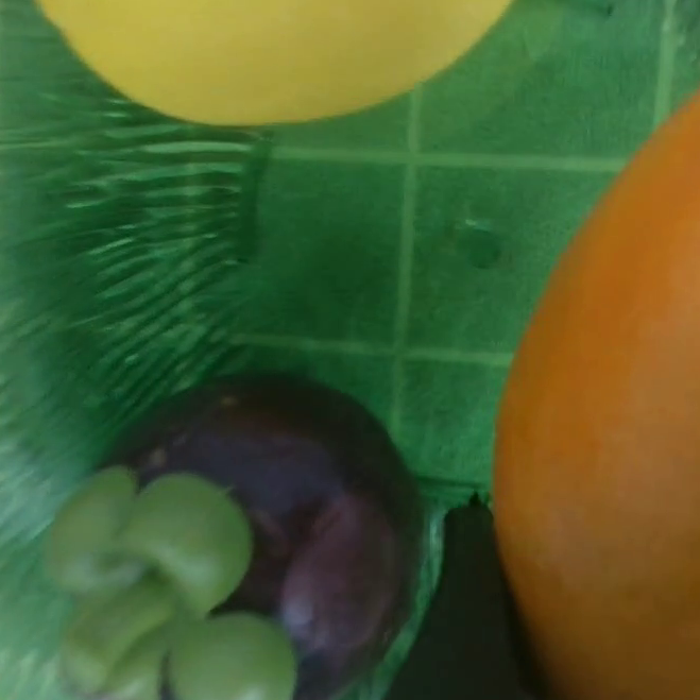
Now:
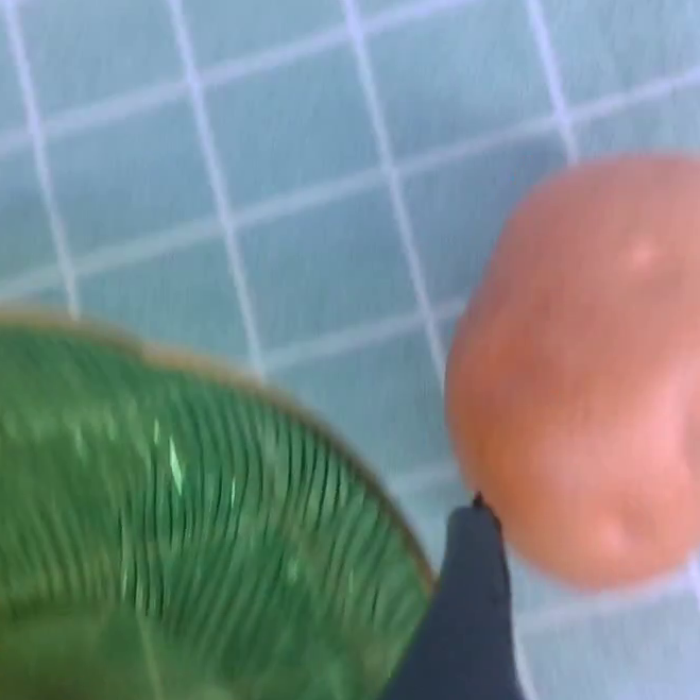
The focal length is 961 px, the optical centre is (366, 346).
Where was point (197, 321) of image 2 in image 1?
out of view
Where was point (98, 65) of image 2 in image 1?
out of view
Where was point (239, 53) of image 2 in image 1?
out of view
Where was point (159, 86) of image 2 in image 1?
out of view
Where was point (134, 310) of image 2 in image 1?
out of view
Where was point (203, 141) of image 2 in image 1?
out of view
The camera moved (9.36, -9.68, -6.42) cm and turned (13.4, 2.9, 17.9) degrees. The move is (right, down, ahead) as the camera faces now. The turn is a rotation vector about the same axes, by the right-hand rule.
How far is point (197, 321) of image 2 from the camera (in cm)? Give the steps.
Match in image 1: out of view, so can't triangulate
Estimated depth: about 26.8 cm
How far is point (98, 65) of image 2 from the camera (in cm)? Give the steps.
Match in image 1: out of view, so can't triangulate
Estimated depth: about 27.8 cm
